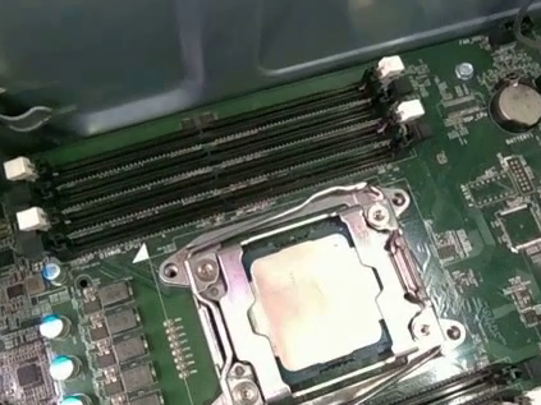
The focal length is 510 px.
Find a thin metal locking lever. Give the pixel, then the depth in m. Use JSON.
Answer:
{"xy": [395, 372], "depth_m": 0.182}

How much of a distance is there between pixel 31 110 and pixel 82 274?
0.061 m

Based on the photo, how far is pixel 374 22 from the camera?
204 millimetres

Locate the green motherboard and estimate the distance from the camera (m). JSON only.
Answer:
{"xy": [523, 297], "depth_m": 0.198}

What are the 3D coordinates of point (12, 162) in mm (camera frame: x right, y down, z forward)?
(-92, -14, 180)

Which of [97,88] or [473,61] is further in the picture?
[473,61]

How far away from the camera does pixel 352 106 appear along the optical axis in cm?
21.4

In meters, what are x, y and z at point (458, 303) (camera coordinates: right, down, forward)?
(0.073, 0.039, 0.195)

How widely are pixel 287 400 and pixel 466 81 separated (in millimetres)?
156

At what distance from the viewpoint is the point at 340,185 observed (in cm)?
20.1

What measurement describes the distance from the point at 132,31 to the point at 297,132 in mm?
75

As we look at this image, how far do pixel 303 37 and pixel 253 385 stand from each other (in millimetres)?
130

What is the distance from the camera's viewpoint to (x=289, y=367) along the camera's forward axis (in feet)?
0.574

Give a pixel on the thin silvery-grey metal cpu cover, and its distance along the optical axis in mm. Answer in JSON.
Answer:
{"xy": [404, 274], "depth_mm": 192}

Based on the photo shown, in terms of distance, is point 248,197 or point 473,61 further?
point 473,61

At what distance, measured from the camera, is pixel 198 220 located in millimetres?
197

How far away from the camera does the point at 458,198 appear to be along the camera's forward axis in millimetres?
209

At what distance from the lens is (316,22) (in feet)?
0.625

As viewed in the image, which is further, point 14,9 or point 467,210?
point 467,210

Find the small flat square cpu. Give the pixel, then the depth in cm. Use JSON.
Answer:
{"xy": [313, 303], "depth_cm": 18.2}

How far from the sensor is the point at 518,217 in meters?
0.209
